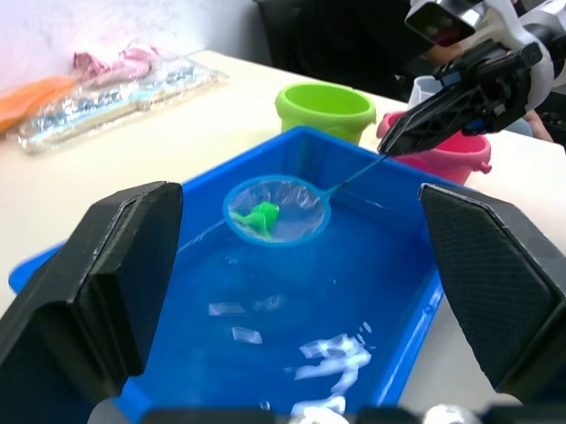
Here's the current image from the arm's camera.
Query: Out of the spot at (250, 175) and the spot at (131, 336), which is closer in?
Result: The spot at (131, 336), I think.
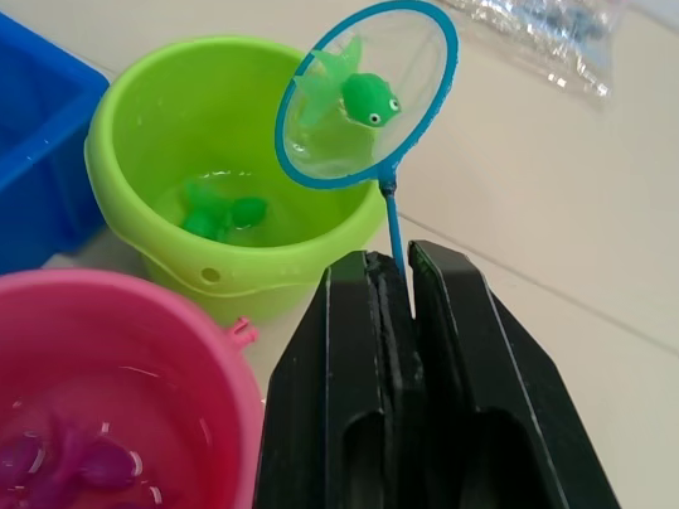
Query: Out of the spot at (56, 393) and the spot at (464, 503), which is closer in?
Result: The spot at (464, 503), I think.
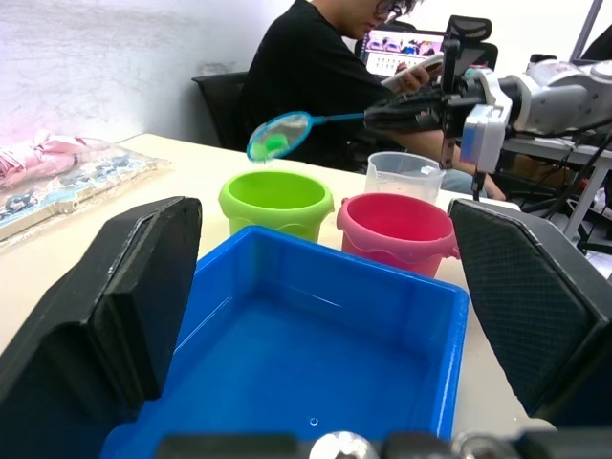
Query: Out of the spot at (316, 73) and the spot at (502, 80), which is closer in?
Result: The spot at (502, 80), I think.
